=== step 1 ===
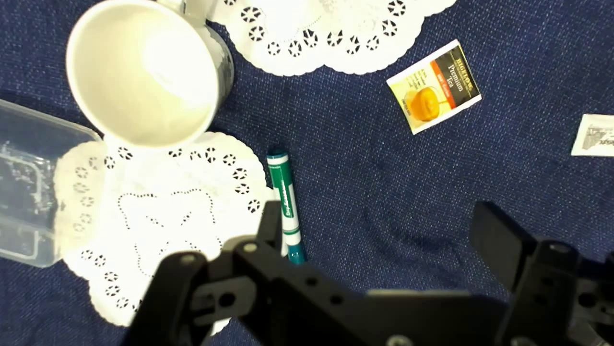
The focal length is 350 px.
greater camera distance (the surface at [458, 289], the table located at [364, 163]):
the surface at [458, 289]
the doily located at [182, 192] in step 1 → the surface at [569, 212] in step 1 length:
379 mm
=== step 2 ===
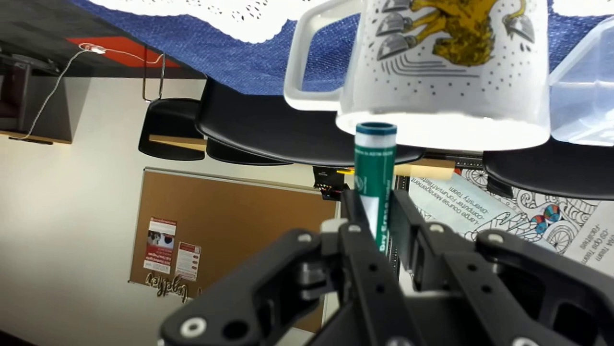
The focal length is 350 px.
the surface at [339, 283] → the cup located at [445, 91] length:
79 mm
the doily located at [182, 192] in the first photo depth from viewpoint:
347 mm
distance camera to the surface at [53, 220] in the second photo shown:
3180 mm
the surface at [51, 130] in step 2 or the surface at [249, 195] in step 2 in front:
the surface at [249, 195] in step 2
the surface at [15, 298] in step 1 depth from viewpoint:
409 mm
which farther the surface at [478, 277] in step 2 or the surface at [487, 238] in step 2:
the surface at [487, 238] in step 2
